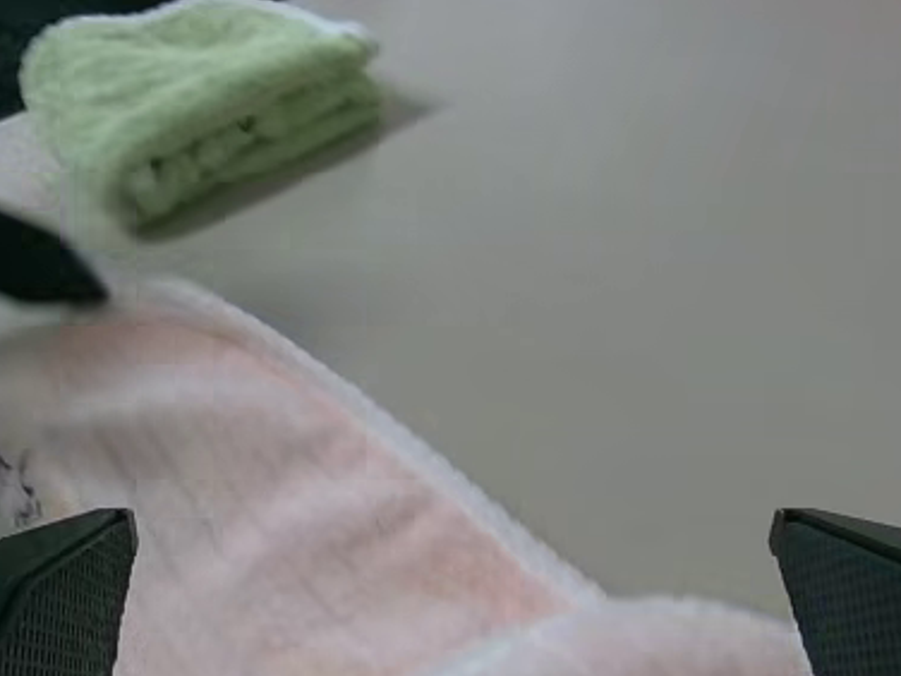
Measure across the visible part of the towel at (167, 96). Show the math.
Actual size: about 14.8 cm
Edges: (47, 148), (335, 24)
Apparent size = sqrt((335 - 47)^2 + (148 - 24)^2) = 314 px
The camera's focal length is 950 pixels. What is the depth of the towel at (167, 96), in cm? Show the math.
Distance from the camera = focal length * actual size / apparent size = 950 * 14.8 / 314 = 44.8 cm
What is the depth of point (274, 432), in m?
0.29
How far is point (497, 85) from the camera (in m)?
0.47
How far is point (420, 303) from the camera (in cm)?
32.9
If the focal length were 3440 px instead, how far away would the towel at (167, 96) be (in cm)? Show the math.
Distance from the camera = focal length * actual size / apparent size = 3440 * 14.8 / 314 = 162.1 cm
